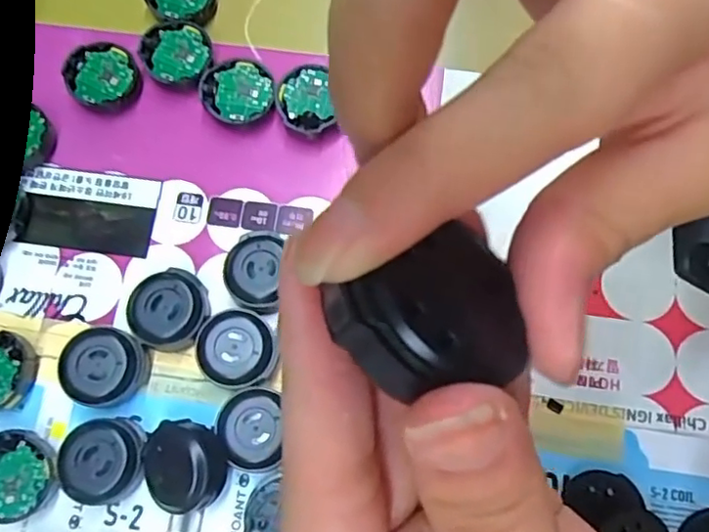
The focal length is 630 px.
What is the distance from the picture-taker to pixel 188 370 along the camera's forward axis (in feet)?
0.795

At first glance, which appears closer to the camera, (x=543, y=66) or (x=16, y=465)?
(x=543, y=66)

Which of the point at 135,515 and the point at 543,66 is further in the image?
the point at 135,515

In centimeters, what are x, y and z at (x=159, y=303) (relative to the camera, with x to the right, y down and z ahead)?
(-7.4, 1.4, 23.7)

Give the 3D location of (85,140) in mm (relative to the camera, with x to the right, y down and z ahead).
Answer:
(-114, -53, 267)

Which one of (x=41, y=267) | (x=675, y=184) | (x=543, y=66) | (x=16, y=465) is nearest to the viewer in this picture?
(x=543, y=66)

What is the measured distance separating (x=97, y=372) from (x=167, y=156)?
0.093m

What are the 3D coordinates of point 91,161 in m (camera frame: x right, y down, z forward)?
(-0.111, -0.044, 0.265)

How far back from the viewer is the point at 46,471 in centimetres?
22.6

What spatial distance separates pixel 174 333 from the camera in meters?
0.233

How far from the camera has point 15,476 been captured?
0.734 ft

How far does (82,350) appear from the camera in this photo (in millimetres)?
233

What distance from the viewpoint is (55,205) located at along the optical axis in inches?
10.25

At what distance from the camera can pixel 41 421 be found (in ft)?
0.780

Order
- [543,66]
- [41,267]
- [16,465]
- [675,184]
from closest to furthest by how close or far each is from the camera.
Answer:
1. [543,66]
2. [675,184]
3. [16,465]
4. [41,267]

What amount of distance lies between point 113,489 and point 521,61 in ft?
0.665

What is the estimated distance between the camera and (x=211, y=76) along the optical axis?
0.866 feet

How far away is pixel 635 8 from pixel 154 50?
23.3 centimetres

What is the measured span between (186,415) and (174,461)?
0.025 meters

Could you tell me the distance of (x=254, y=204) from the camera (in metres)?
0.260

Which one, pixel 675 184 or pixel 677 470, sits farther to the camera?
pixel 677 470

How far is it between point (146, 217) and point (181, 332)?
56mm

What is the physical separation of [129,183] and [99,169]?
1.5cm
